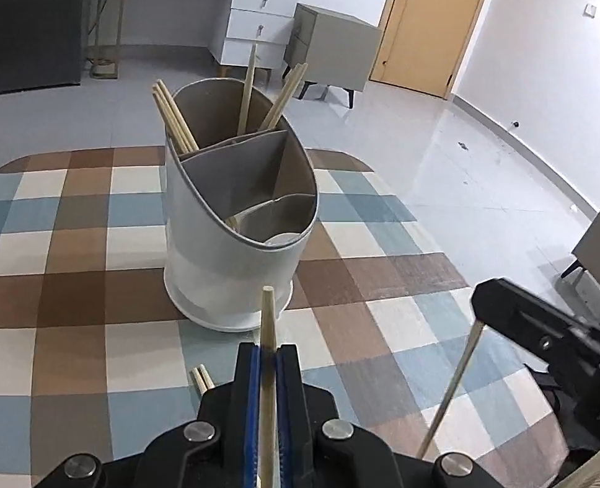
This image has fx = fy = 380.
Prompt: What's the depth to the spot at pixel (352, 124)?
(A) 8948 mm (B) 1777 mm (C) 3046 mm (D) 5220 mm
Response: B

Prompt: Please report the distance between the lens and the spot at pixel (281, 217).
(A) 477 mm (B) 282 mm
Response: B

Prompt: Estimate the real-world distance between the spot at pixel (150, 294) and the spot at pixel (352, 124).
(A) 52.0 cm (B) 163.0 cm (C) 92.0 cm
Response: B

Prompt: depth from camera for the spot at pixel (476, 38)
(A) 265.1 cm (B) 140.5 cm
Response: A

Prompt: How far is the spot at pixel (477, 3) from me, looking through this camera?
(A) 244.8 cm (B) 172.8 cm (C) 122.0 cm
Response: A

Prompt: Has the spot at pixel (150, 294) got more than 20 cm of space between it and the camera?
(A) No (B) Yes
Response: B

